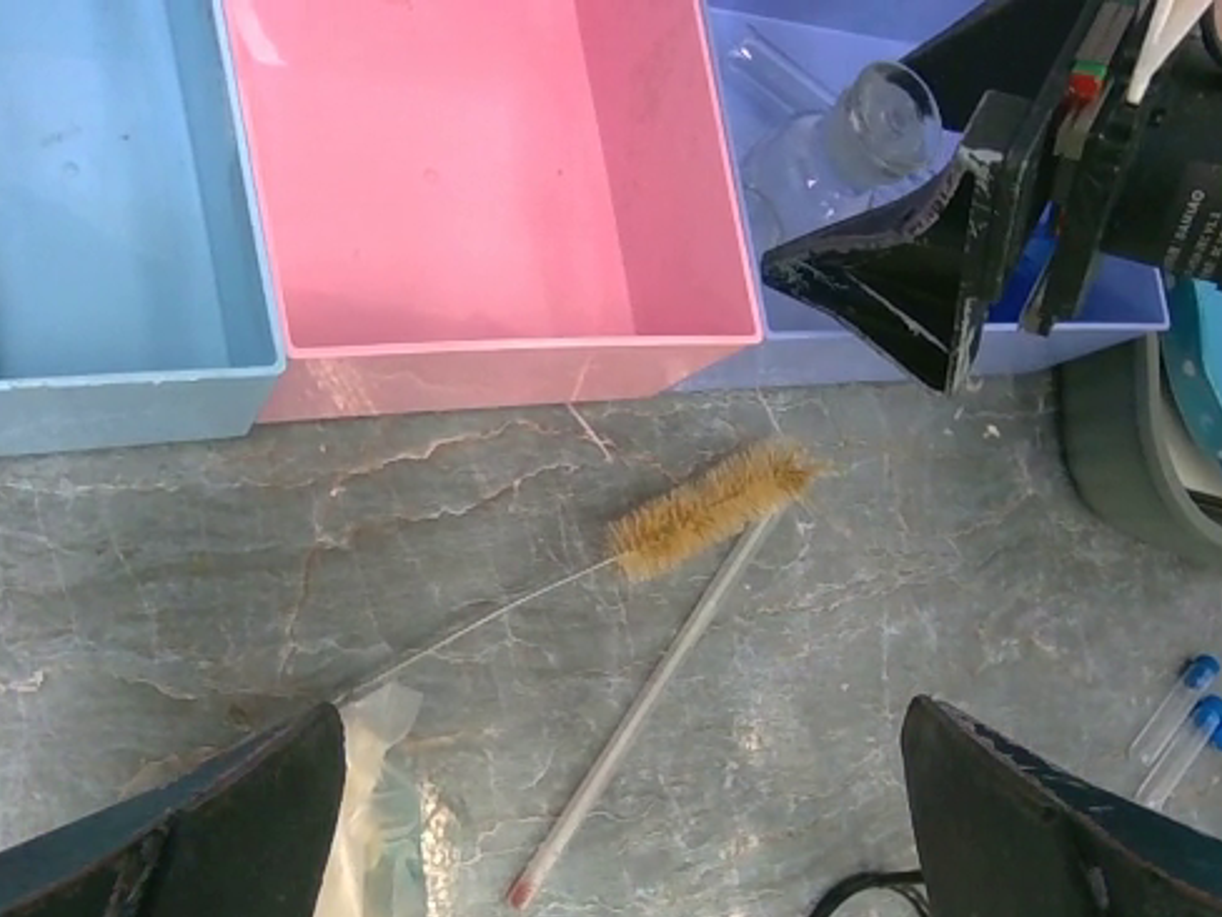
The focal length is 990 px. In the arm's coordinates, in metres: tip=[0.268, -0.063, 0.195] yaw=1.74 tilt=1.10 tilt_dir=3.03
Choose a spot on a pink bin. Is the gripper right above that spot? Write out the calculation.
Pink bin: at (499, 181)
Where the gripper would land: (347, 739)
Offset right in the image ≈ 0.043 m
Offset up in the image ≈ 0.197 m
Image right, in the arm's axes = (cos(yaw), sin(yaw)) = (cos(1.74), sin(1.74)) = (-0.168, 0.986)
Image up, in the arm's axes = (-sin(yaw), cos(yaw)) = (-0.986, -0.168)
Move = offset right × image right + offset up × image up = 0.043 × (-0.168, 0.986) + 0.197 × (-0.986, -0.168) = (-0.201, 0.009) m
Target = tip + move = (0.268, -0.063) + (-0.201, 0.009) = (0.067, -0.054) m
Length of the move = √((-0.201)² + 0.009²) = 0.201 m
Lined up (within 0.02 m)? 0.201 ≥ 0.02, so no
